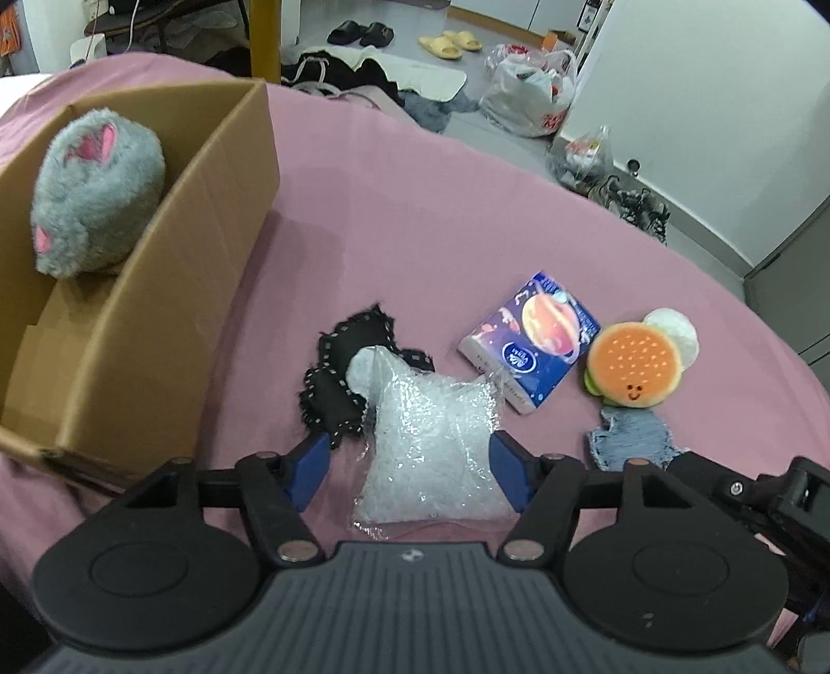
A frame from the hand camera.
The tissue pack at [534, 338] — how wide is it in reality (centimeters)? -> Roughly 4.9 cm
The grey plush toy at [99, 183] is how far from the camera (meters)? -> Roughly 0.137 m
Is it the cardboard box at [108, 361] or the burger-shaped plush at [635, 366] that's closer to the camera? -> The cardboard box
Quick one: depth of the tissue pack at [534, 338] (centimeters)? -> Roughly 19.4 cm
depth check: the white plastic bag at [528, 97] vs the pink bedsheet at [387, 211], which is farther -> The white plastic bag
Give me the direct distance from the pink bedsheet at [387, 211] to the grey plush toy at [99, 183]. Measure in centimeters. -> Roughly 17.8 cm
